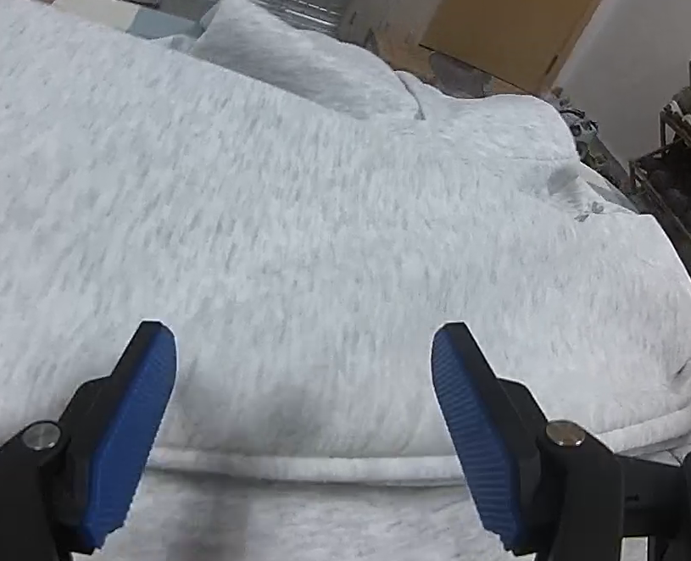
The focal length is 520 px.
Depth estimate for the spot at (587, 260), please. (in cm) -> approx. 29.5cm
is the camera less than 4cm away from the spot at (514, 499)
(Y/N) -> N
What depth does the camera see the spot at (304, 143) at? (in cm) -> approx. 23.5cm
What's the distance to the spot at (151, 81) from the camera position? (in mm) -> approx. 214mm
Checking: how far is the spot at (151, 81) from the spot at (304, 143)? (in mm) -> approx. 78mm
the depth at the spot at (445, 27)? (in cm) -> approx. 189.6cm
